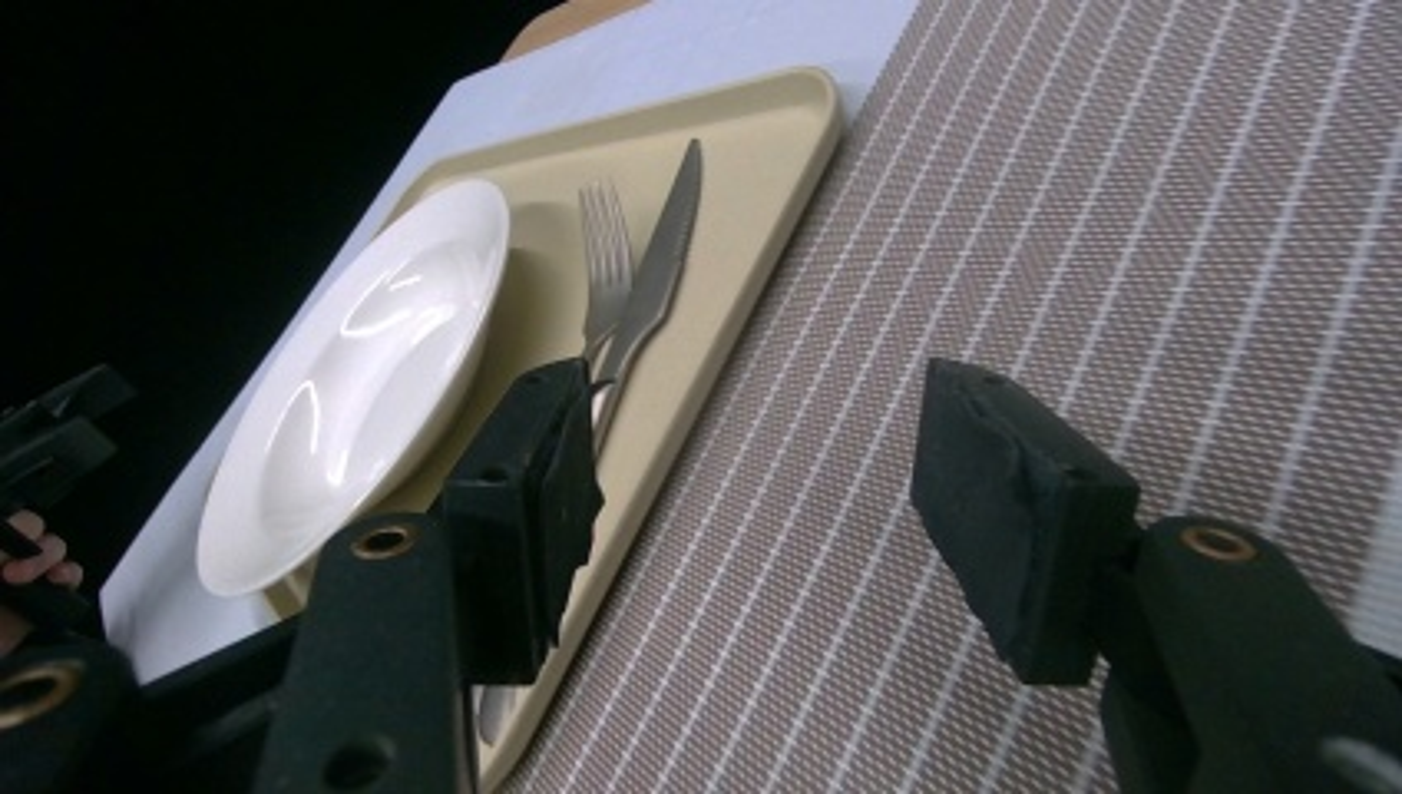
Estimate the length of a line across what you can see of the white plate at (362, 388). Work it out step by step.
Actual size ≈ 20.3 cm
Opposite edges: (224, 595), (495, 187)
Size in the image = √((495 - 224)² + (595 - 187)²) = 490 px
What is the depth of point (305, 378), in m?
0.367
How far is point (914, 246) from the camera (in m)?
0.195
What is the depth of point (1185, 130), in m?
0.162
